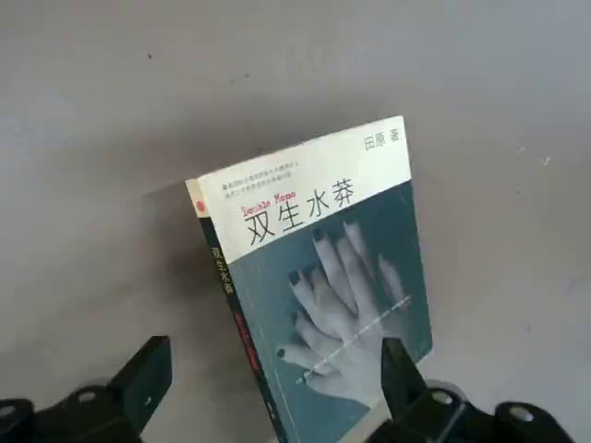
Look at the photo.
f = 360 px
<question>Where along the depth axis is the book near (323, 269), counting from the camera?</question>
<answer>24.1 cm.</answer>
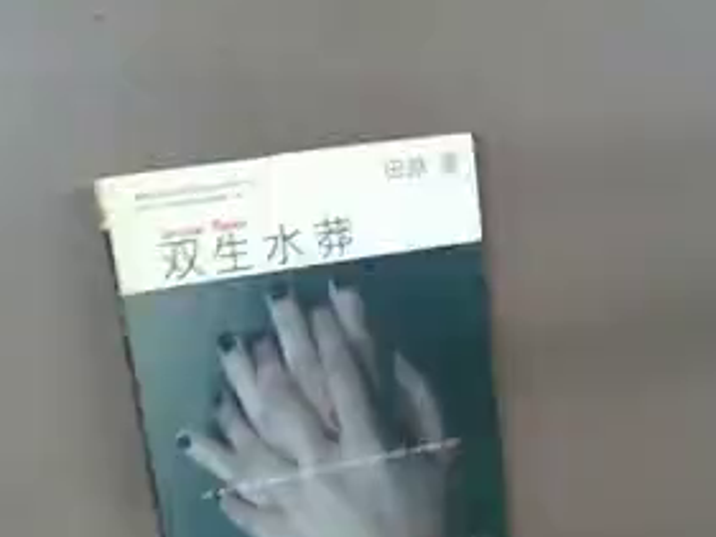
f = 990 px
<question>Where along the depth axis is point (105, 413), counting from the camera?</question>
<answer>47.5 cm.</answer>
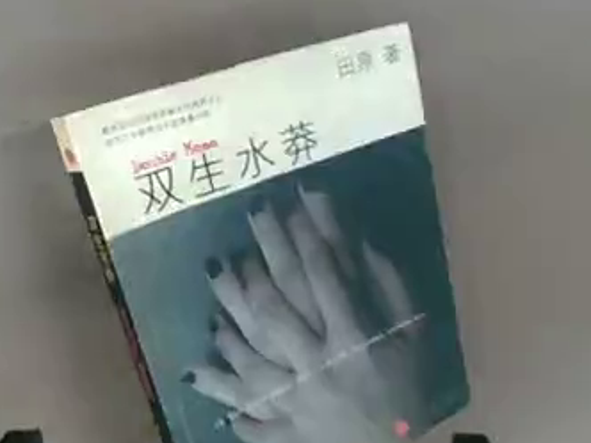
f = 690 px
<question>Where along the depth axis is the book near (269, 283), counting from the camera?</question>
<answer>31.0 cm.</answer>
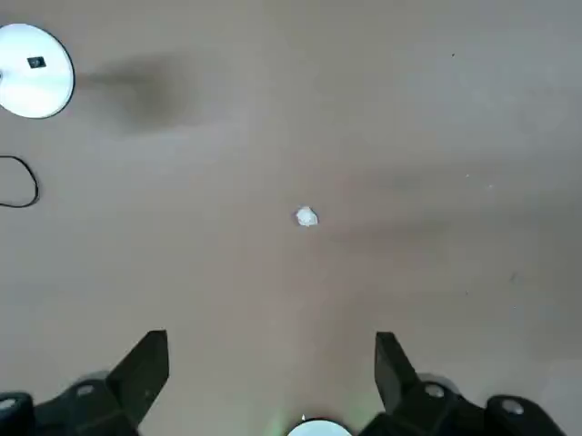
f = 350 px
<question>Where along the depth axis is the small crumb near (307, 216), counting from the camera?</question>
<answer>60.0 cm.</answer>
